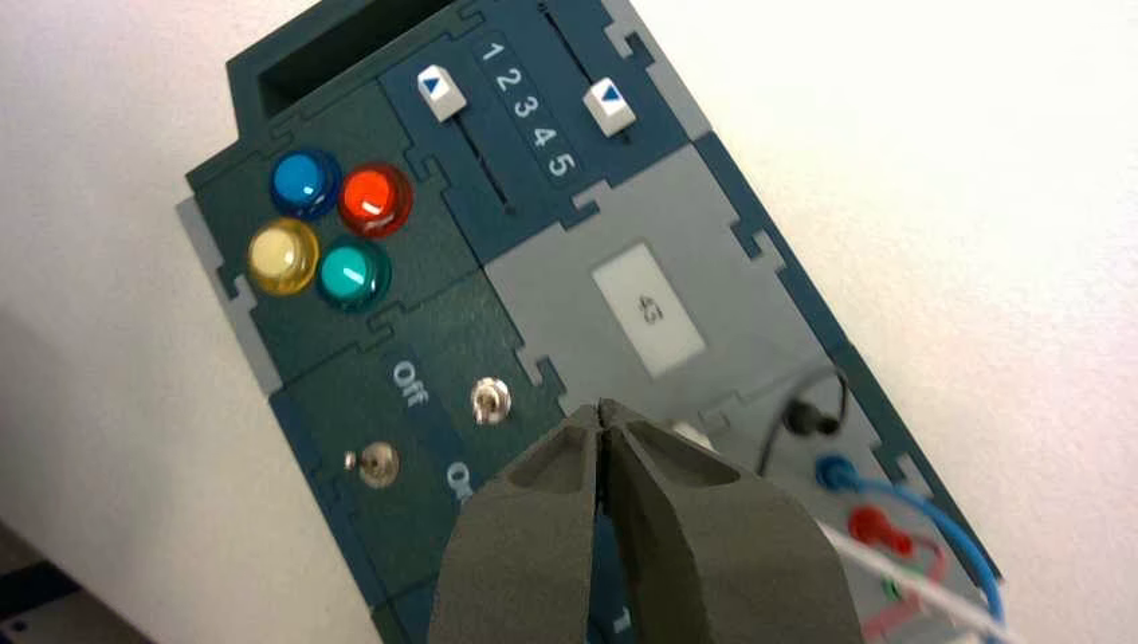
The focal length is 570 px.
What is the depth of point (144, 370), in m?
0.347
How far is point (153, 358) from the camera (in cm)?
34.7
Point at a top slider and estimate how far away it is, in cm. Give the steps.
Location: (609, 109)
Endpoints: (593, 84), (622, 129)
Size in pixels = √((622 − 593)² + (129 − 84)²) = 54 px
Actual size ≈ 2.0 cm
Depth = focal length × actual size / size in pixels = 570 × 2.0 / 54 = 21.1 cm
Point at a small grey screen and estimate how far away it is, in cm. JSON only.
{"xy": [651, 309], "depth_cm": 22.5}
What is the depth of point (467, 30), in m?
0.245
